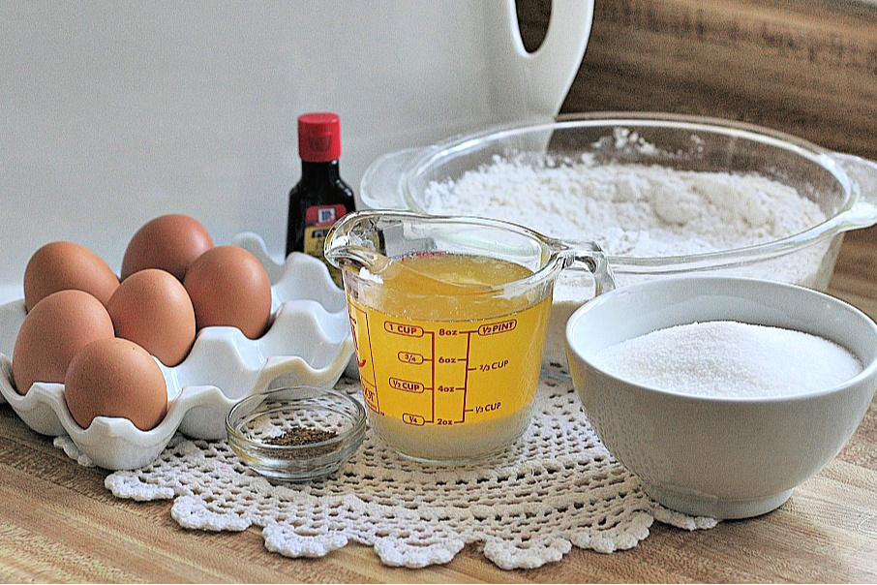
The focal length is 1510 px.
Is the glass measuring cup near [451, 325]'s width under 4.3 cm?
No
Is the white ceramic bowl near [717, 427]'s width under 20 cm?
Yes
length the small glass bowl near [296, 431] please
About 5.7 cm
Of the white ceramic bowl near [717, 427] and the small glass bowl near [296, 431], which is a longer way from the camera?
The small glass bowl
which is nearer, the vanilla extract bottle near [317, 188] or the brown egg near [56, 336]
The brown egg
